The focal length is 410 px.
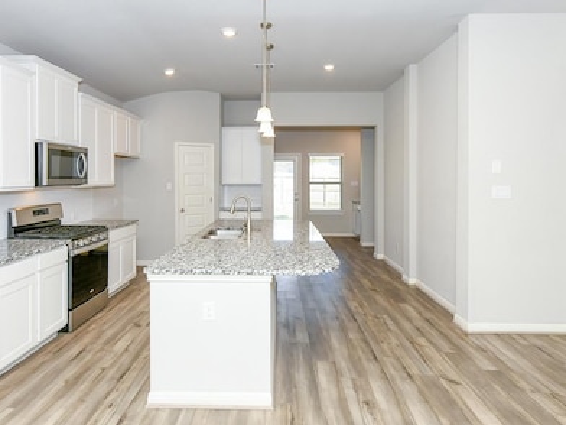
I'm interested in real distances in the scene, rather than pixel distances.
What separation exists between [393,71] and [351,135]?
4373 millimetres

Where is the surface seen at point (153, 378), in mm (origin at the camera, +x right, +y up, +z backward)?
(-815, -1026, -2650)

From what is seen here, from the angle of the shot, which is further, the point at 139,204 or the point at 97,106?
the point at 139,204

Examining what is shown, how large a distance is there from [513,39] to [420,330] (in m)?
2.79

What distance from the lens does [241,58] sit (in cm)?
470

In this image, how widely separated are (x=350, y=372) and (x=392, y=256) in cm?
391

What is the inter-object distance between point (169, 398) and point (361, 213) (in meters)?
7.04

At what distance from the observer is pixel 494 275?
391 cm

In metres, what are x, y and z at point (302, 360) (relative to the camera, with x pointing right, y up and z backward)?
(0.14, -1.14, -3.34)

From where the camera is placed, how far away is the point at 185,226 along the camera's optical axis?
21.4 ft

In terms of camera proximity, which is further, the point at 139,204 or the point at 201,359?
the point at 139,204

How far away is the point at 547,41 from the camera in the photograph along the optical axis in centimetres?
375

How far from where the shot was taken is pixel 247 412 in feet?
8.57

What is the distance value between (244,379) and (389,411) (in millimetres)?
895

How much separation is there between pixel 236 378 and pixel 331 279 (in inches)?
131

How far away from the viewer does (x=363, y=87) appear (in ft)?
21.4

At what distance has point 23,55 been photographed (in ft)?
12.0

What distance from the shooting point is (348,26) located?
3.76m

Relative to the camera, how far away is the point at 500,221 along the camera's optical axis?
12.7 feet

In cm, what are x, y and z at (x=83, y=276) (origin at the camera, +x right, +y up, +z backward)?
(-194, -61, -398)

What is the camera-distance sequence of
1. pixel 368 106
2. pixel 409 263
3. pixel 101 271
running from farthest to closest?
pixel 368 106, pixel 409 263, pixel 101 271

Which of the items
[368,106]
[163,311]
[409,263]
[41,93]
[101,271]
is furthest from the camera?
[368,106]

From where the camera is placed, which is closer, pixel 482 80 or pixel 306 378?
pixel 306 378
